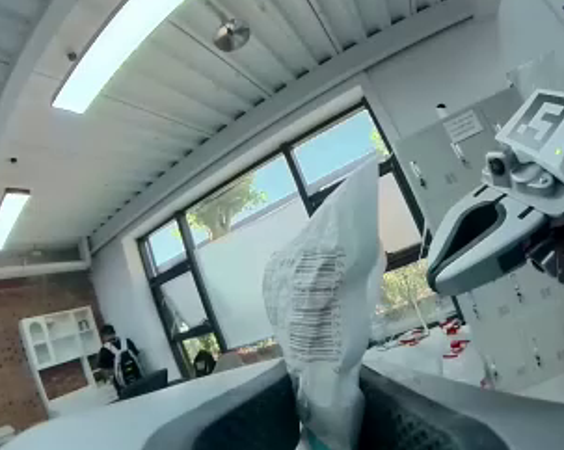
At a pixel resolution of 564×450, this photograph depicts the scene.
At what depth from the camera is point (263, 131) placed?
120.07 inches

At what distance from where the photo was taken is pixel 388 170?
111.13 inches

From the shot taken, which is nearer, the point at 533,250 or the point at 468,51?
the point at 533,250

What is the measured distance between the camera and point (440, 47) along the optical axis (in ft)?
7.300

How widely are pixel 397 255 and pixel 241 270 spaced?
1.996 meters

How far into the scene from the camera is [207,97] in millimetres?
2577

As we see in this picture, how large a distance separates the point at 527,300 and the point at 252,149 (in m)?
2.984

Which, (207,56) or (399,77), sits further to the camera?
(399,77)

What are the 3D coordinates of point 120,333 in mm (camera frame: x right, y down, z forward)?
(-2771, 1815, 4346)

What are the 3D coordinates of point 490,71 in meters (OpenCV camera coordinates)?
(1.935, -1.492, 2.027)

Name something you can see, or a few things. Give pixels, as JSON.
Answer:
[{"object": "wrapper", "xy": [326, 291]}]

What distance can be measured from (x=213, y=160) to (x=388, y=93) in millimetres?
2088

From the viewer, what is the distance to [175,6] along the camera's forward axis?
1197 millimetres

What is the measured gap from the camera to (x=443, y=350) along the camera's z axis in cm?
177.4

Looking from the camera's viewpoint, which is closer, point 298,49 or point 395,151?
point 395,151

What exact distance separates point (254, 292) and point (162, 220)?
184.6 centimetres

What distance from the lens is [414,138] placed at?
189.0 cm

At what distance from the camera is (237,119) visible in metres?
3.088
